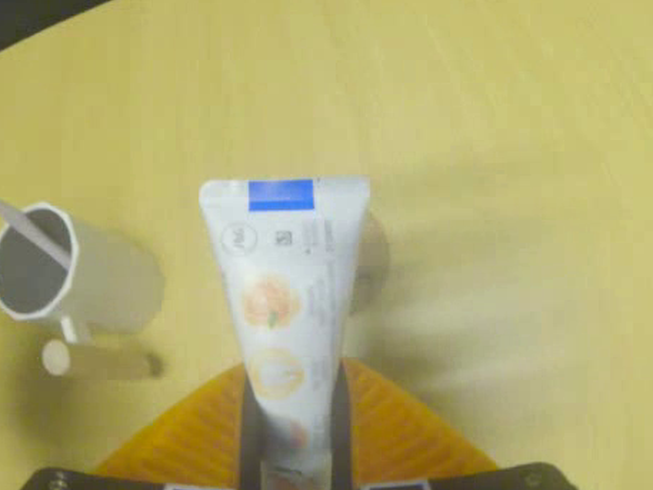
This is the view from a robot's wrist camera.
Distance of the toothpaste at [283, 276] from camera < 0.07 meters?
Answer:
No
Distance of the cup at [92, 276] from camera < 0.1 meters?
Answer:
No
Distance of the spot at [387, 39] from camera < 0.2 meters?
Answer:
No
